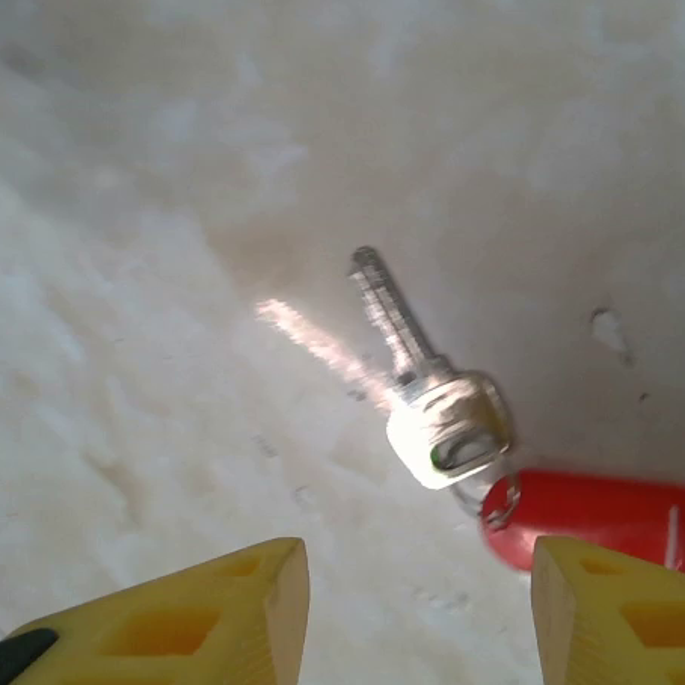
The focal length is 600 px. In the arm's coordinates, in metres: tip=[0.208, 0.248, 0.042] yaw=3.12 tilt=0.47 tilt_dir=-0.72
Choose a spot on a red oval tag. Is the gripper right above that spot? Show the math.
Red oval tag: pixel (613, 519)
Going straight down, the gripper lands at: (481, 481)
Error right in the image ~ 0.028 m
Error up in the image ~ -0.002 m
Image right, in the arm's axes = (cos(yaw), sin(yaw)) = (cos(3.12), sin(3.12)) = (-1.000, 0.022)
Image up, in the arm's axes = (-sin(yaw), cos(yaw)) = (-0.022, -1.000)
Move = error right * image right + error up * image up = 0.028 * (-1.000, 0.022) + (-0.002) * (-0.022, -1.000) = (-0.028, 0.003) m
New position = tip + move = (0.208, 0.248) + (-0.028, 0.003) = (0.180, 0.251) m
Distance to move = sqrt((-0.028)**2 + 0.003**2) = 0.028 m
Lined up (within 0.02 m)? 0.028 >= 0.02, so no
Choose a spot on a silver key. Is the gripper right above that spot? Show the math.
Silver key: pixel (420, 377)
Going straight down, the gripper lands at: (481, 481)
Error right in the image ~ -0.013 m
Error up in the image ~ 0.022 m
Image right, in the arm's axes = (cos(yaw), sin(yaw)) = (cos(3.12), sin(3.12)) = (-1.000, 0.022)
Image up, in the arm's axes = (-sin(yaw), cos(yaw)) = (-0.022, -1.000)
Move = error right * image right + error up * image up = -0.013 * (-1.000, 0.022) + 0.022 * (-0.022, -1.000) = (0.013, -0.022) m
New position = tip + move = (0.208, 0.248) + (0.013, -0.022) = (0.221, 0.226) m
Distance to move = sqrt(0.013**2 + (-0.022)**2) = 0.026 m
Lined up (within 0.02 m)? 0.026 >= 0.02, so no
